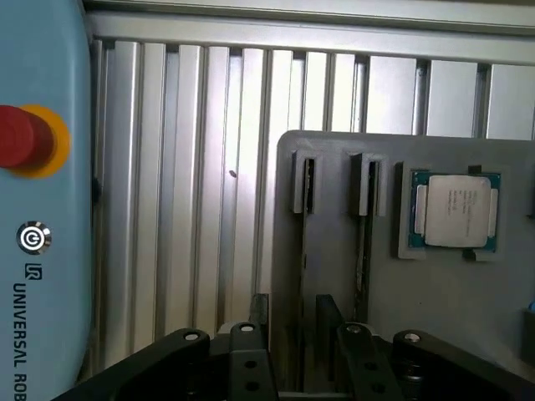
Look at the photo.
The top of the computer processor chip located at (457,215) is 2 cm above the work surface.
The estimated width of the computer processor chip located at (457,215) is 4 cm.
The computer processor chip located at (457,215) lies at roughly 19 cm from the camera.
